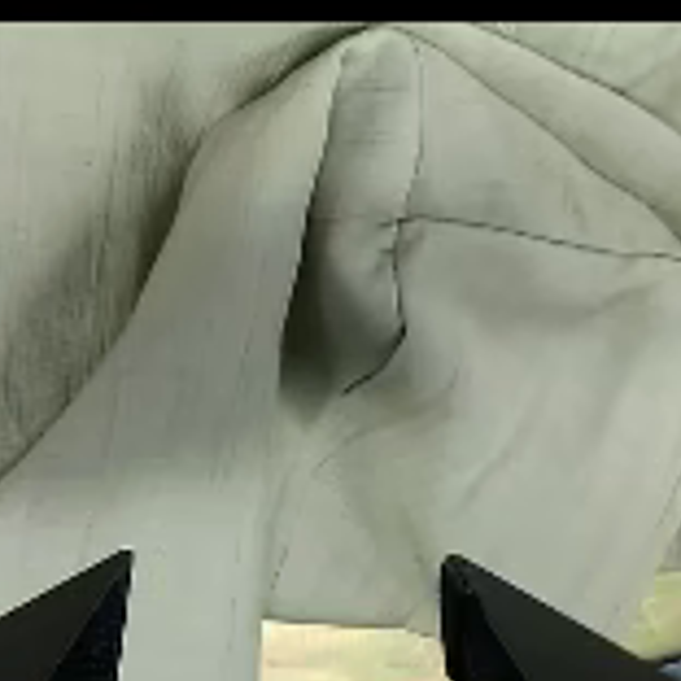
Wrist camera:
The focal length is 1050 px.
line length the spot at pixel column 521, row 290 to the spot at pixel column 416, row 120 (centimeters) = 5
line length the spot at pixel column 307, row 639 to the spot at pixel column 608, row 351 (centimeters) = 13
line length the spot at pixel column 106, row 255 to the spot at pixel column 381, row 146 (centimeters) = 7
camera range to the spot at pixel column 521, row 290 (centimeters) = 28
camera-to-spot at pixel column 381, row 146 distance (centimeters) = 25
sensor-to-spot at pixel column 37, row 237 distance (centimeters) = 24
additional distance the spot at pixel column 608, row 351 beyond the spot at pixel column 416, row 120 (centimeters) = 4
